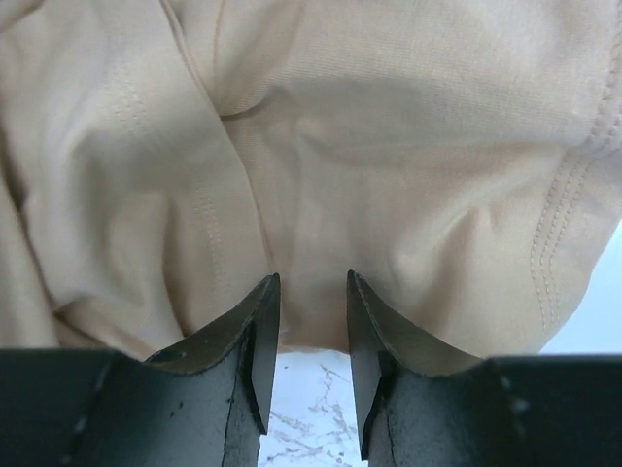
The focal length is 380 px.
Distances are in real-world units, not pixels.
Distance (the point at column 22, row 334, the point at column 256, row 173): 3.9 in
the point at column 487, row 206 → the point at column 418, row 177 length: 1.0 in
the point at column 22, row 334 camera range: 5.2 in
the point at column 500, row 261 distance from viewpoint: 5.0 in
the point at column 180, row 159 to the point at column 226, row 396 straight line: 3.4 in
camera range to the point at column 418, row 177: 4.9 in
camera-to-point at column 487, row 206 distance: 4.9 in
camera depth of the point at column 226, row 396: 2.5 in
